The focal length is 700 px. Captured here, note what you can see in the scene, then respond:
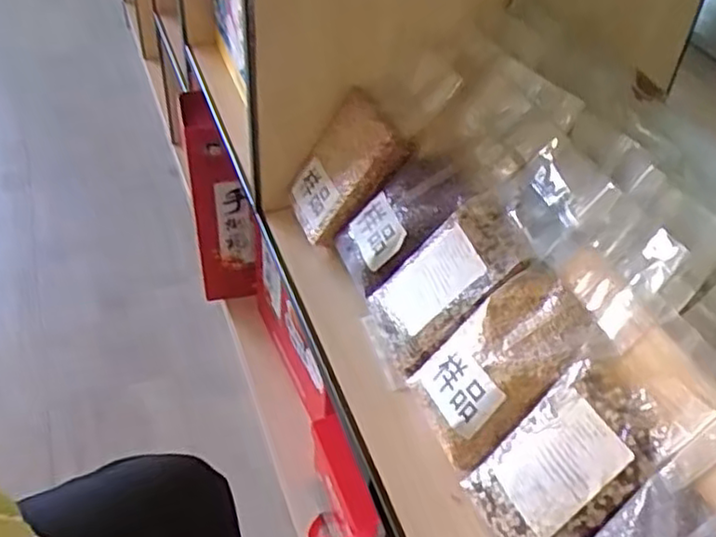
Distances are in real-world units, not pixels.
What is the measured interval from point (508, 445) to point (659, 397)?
0.116 metres

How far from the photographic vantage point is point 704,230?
0.506 metres

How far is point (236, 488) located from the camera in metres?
1.227

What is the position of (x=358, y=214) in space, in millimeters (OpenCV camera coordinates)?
(1, -56, 717)

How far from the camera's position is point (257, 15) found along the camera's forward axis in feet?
2.160

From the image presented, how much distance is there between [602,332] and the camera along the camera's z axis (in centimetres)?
51.8

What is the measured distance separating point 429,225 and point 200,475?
1.009 feet

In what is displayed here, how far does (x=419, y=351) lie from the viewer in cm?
60.8

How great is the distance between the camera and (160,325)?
1.415m

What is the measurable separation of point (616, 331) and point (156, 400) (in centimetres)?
100.5

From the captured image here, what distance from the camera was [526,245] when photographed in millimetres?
587

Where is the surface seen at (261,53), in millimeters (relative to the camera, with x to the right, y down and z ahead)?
(-97, -217, 700)

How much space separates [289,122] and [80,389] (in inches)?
33.45

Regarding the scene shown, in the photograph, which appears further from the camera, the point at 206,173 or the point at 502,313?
the point at 206,173

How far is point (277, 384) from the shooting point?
1.284 meters

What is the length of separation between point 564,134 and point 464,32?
0.684 feet

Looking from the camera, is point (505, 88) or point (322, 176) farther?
point (322, 176)

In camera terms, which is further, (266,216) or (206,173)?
(206,173)

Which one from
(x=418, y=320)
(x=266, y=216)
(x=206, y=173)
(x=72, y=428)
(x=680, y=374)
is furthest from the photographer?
(x=72, y=428)

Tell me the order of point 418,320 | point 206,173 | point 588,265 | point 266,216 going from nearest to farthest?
point 588,265 → point 418,320 → point 266,216 → point 206,173

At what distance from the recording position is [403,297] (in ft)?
2.098

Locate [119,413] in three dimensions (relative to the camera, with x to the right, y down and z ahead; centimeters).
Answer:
(-43.0, 26.2, 130.7)

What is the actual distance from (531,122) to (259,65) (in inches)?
10.73
